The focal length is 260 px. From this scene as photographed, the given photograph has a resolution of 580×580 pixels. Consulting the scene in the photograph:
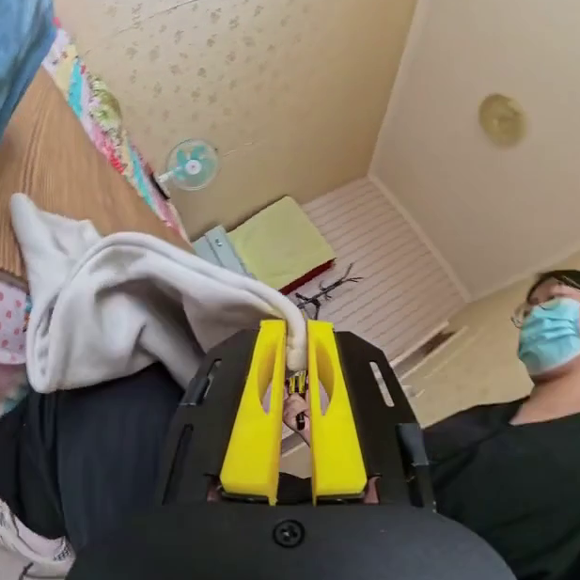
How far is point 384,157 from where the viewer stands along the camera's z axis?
3.817m

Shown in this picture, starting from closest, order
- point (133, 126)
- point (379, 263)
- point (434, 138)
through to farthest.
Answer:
point (133, 126) < point (434, 138) < point (379, 263)

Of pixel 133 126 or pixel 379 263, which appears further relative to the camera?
pixel 379 263

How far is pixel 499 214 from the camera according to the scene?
2512 mm

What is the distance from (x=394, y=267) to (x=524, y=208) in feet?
6.909

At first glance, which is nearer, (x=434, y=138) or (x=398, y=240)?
(x=434, y=138)

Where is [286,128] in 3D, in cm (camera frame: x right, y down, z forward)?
(-5.9, -187.9, 281.2)

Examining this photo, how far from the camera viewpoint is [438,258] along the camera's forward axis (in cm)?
396.5

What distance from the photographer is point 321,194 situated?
168.39 inches

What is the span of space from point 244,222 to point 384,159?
240.0 cm

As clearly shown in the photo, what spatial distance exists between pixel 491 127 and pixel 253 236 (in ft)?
10.618

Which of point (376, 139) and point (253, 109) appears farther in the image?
point (376, 139)

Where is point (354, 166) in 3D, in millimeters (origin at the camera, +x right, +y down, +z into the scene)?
(1019, -2016, 4033)

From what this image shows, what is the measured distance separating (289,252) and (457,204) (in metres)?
2.398

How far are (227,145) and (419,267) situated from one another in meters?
3.245

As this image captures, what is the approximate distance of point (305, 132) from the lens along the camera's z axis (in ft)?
9.807

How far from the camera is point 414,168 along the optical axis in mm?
3417

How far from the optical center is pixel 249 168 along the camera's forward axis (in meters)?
3.094

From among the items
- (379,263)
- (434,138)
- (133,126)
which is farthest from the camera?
(379,263)

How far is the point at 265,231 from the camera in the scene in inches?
147.61

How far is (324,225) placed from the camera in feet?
13.677

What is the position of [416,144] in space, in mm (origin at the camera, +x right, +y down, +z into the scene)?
(1671, -2029, 3107)

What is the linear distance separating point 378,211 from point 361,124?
4.830 ft
